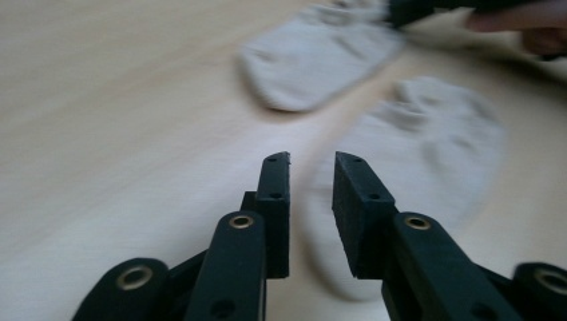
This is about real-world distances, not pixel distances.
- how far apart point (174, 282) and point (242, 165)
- roughly 4.1 inches
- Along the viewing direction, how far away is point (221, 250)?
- roughly 2.4 inches
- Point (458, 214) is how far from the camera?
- roughly 6.6 inches
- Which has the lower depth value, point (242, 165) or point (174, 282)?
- point (174, 282)
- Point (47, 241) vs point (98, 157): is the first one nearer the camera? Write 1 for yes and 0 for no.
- 1
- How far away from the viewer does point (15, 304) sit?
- roughly 4.4 inches
